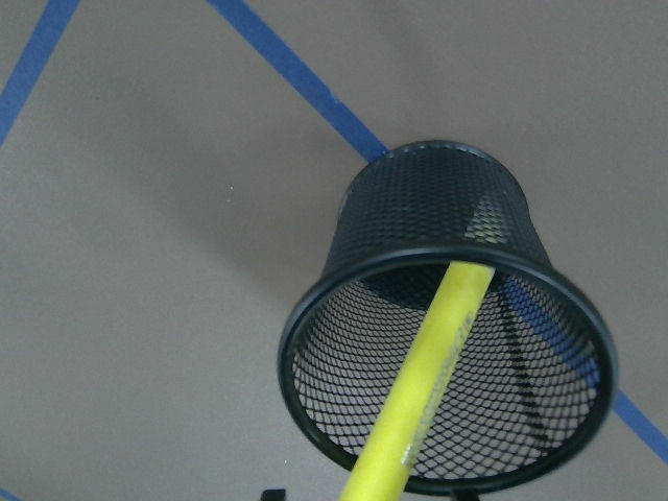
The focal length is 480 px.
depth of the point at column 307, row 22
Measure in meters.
0.18
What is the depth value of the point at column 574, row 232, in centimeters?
21
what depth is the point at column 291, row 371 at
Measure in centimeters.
14
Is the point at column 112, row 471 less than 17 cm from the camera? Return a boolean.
False
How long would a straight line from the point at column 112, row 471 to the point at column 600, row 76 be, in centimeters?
38
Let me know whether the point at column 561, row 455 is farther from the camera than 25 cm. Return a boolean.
False
